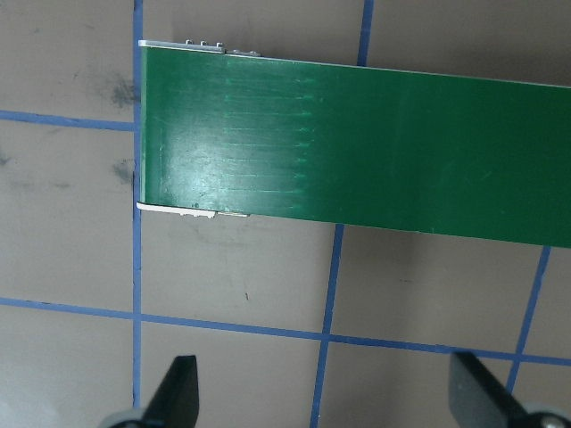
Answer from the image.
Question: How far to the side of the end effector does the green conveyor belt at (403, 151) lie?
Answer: 0.097 m to the right

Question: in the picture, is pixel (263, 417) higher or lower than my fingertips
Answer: lower

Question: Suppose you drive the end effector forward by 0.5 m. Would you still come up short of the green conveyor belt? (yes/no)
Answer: no

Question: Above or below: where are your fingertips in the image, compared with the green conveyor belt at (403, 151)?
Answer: below

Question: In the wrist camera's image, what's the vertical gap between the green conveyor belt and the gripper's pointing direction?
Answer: 0.094 m up

